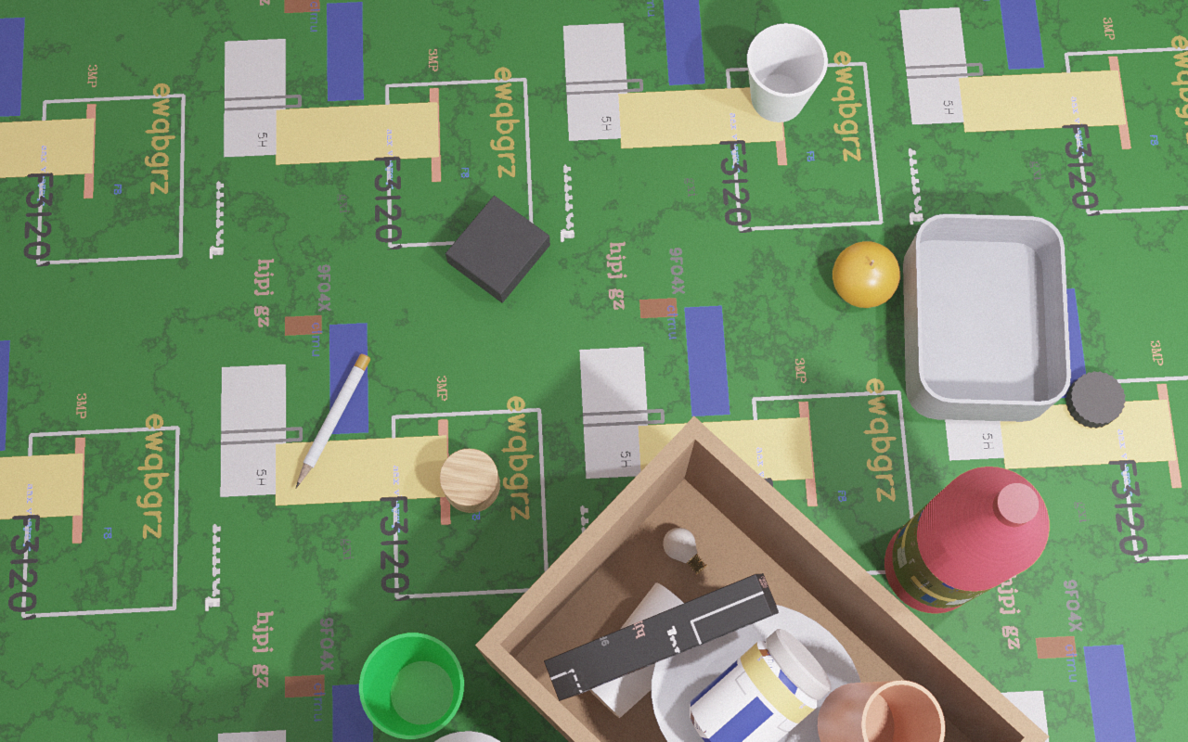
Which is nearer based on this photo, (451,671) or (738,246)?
(451,671)

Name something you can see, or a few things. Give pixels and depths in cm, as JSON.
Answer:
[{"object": "bin", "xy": [986, 318], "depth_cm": 154.2}, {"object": "cup", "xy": [411, 685], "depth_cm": 145.0}]

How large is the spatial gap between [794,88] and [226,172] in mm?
566

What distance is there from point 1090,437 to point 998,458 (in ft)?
0.29

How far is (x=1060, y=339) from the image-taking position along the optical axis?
1.49 meters

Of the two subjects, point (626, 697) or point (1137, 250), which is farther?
point (1137, 250)

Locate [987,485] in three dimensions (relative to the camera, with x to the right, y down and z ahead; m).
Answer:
(0.299, 0.087, 1.227)

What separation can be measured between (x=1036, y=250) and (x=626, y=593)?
51.6 cm

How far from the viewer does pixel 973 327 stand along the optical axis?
1.54 meters

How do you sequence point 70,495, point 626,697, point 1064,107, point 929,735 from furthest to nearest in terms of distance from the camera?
1. point 1064,107
2. point 70,495
3. point 626,697
4. point 929,735

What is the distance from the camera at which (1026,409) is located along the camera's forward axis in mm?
1472

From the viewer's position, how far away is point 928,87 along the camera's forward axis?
1608 mm

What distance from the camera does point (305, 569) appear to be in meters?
1.48

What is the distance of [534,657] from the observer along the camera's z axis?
1.46 m

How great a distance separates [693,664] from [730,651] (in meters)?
0.04

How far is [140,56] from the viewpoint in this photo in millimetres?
1617

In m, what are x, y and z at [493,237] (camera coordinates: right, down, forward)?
(-0.096, -0.127, 1.535)

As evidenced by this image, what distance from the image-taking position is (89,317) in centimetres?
154.5
